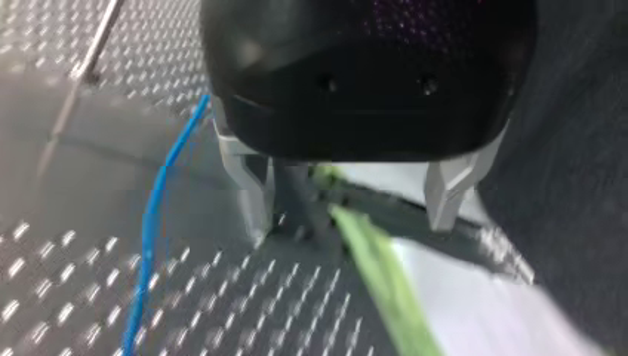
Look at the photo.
From the camera's point of view, is pixel x=569, y=335 more than 240 mm away?
a: Yes b: No

a

I need to know: is pixel x=606, y=198 nearer the camera than pixel x=369, y=312 is?
a: Yes b: No

b

Let me check the distance from pixel x=606, y=198 to pixel x=371, y=334.
a: 642 mm b: 415 mm c: 269 mm

b

I'm wondering how far pixel x=369, y=312 is from pixel x=199, y=144.
a: 255 mm b: 175 mm c: 120 mm

b

Checking: how far is pixel x=199, y=144 from my camera right now?
a: 591 mm b: 337 mm c: 192 mm

b

camera to pixel x=243, y=205 longer than camera to pixel x=568, y=117?
a: Yes b: No

b

